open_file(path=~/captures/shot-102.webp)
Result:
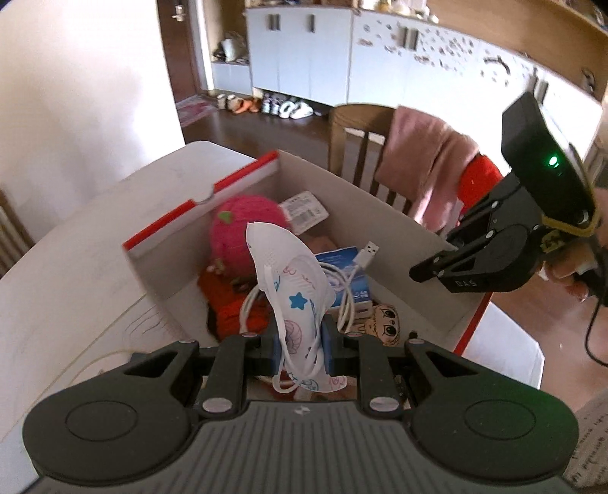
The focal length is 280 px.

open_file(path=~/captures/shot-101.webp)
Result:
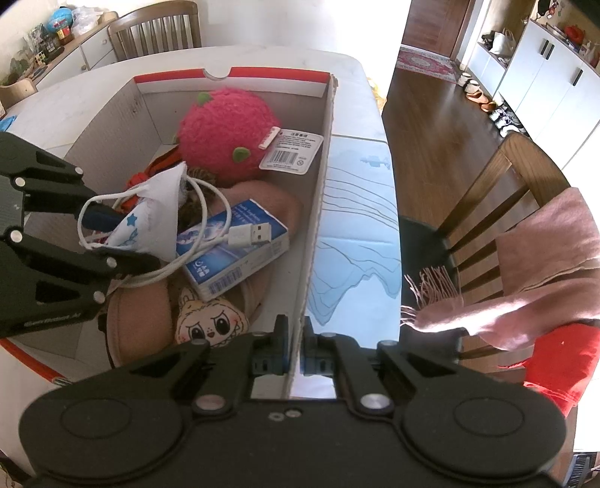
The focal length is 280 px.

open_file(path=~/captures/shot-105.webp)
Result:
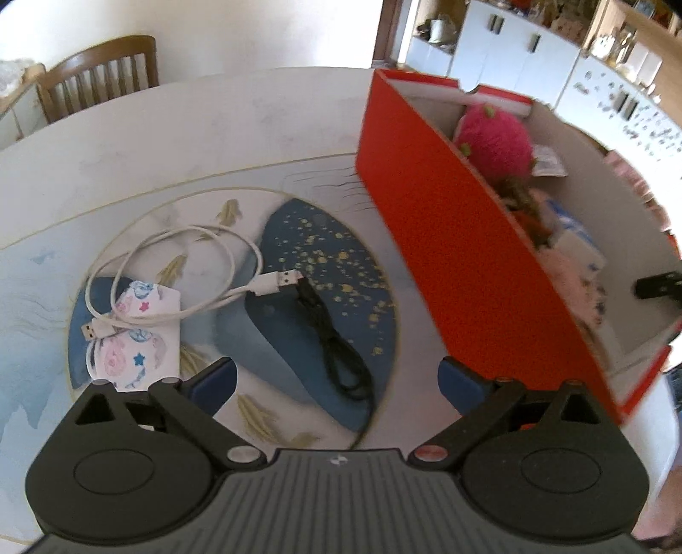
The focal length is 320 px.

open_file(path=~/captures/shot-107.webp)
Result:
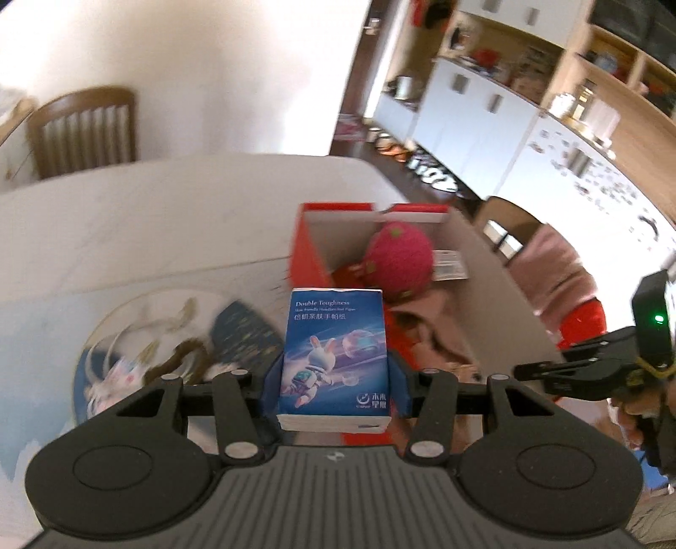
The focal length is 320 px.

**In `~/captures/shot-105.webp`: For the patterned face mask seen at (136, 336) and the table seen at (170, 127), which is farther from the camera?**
table

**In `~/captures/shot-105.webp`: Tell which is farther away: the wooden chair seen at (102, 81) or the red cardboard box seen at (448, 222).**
wooden chair

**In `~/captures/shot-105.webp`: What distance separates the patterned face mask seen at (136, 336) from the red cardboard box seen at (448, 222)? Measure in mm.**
211

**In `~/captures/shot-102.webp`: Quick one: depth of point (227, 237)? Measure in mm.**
266

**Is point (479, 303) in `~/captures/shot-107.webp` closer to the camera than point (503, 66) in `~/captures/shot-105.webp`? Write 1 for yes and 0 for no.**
1

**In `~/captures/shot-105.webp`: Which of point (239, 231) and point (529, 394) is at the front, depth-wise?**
point (529, 394)

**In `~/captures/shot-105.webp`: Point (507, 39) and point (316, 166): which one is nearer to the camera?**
point (316, 166)

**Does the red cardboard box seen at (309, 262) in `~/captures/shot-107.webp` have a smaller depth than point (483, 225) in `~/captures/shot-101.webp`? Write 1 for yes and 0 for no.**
1

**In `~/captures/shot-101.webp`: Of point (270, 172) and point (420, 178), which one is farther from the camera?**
point (420, 178)

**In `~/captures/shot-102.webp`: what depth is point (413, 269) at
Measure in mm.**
263

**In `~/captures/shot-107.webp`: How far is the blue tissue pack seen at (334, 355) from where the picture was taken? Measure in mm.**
132

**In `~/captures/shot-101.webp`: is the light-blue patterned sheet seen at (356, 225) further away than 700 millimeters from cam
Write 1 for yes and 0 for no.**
0

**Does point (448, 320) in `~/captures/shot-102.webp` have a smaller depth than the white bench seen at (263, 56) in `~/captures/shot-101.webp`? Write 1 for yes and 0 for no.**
1

